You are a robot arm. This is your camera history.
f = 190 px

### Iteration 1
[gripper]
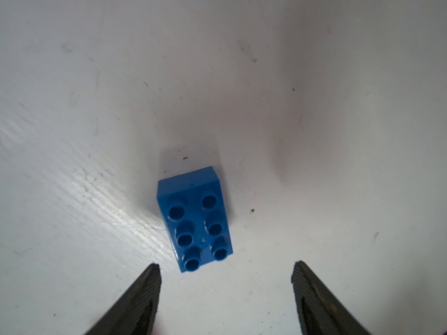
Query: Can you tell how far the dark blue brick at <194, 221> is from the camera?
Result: 0.099 m

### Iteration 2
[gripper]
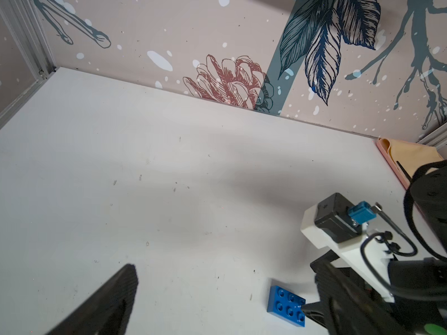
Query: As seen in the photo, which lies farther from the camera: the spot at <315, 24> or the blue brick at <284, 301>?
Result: the spot at <315, 24>
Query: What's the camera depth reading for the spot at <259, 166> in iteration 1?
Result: 0.121 m
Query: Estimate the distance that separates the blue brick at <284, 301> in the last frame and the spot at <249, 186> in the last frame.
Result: 0.185 m
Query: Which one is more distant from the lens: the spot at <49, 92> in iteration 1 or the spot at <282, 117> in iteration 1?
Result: the spot at <282, 117> in iteration 1
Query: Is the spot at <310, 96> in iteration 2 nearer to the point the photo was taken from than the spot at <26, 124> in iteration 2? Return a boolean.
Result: false
